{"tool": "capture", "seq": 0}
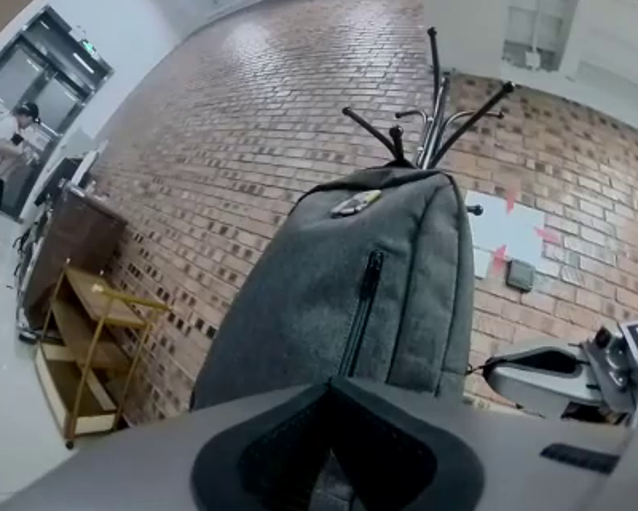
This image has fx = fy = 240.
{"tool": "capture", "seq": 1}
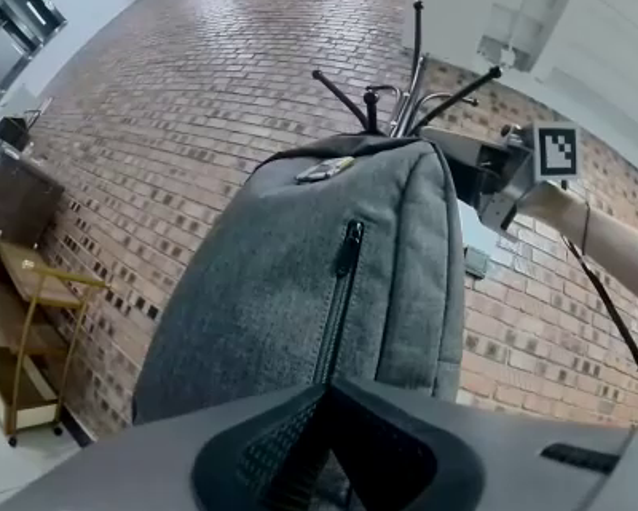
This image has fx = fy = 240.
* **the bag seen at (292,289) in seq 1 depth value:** 16.5 cm.
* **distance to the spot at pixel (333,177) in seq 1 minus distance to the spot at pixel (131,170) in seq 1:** -78.3 cm.
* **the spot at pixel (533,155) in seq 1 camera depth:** 18.8 cm.
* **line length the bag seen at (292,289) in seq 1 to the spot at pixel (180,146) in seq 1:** 116.2 cm.
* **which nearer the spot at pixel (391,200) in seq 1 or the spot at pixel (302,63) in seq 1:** The spot at pixel (391,200) in seq 1.
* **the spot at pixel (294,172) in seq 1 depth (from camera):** 26.4 cm.
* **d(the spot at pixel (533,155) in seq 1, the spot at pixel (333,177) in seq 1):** 21.1 cm.
